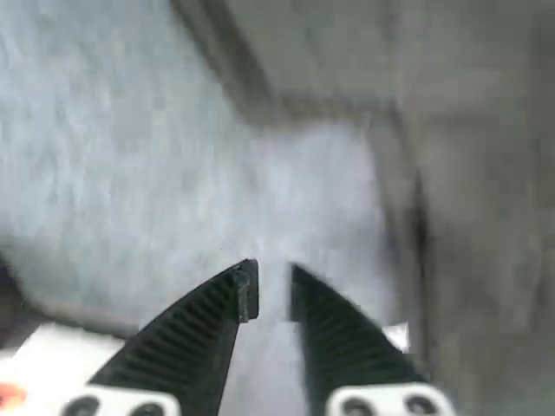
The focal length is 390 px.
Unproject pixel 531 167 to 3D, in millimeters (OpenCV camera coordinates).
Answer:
(99, -16, 158)

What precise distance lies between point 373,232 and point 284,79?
0.08 meters

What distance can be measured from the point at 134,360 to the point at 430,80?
0.13m

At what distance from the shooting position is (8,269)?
19.5 centimetres

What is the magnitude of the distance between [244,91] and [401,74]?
5.8 centimetres

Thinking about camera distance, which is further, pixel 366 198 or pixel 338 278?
pixel 338 278

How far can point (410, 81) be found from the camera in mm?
144

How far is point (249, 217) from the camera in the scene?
6.90 inches

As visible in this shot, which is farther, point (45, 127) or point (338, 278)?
point (338, 278)

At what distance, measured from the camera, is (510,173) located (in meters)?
0.16

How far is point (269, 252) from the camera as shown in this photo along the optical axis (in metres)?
0.18

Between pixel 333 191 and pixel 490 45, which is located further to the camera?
pixel 333 191

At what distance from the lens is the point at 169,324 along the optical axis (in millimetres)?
98

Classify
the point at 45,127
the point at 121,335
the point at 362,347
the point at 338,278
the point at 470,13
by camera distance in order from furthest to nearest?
the point at 121,335 → the point at 338,278 → the point at 45,127 → the point at 470,13 → the point at 362,347

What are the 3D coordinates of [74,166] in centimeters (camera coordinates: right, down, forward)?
(-9.1, -1.8, 16.8)

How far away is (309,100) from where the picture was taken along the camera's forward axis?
150mm

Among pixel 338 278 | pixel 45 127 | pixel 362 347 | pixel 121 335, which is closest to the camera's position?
pixel 362 347

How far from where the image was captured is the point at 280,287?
0.19 m

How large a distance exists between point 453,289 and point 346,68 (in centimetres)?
11.7

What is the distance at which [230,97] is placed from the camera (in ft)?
0.49

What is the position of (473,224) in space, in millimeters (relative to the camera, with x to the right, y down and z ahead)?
(82, 7, 172)

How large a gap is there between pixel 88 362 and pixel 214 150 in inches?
5.97

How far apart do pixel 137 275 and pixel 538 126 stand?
0.19 metres
